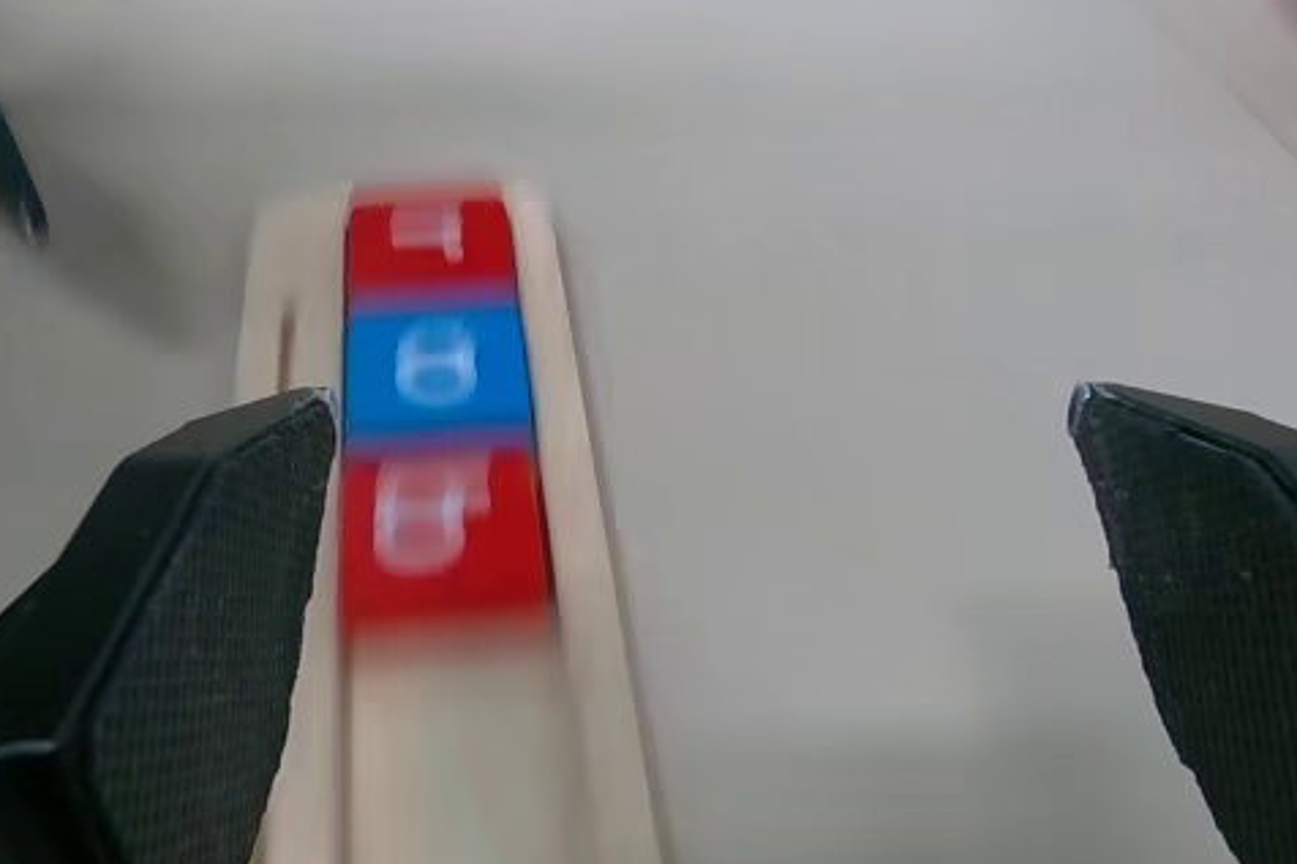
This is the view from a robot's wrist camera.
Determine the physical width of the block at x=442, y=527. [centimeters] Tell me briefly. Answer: The breadth of the block at x=442, y=527 is about 3.1 centimeters.
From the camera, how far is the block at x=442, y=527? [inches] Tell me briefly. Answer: The distance between the lens and the block at x=442, y=527 is 6.6 inches.
